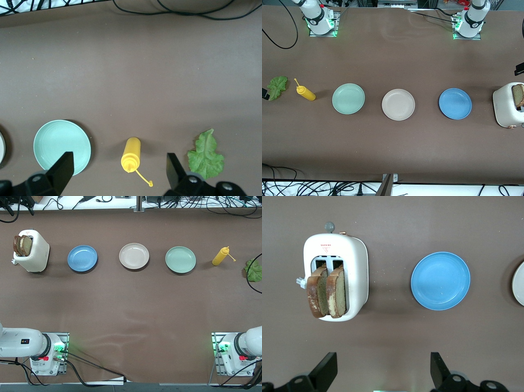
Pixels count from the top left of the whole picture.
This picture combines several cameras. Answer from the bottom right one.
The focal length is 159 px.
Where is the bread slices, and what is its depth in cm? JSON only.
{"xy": [327, 292], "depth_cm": 32.1}
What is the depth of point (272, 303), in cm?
57.4
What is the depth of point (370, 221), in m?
0.502
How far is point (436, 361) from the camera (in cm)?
12.8
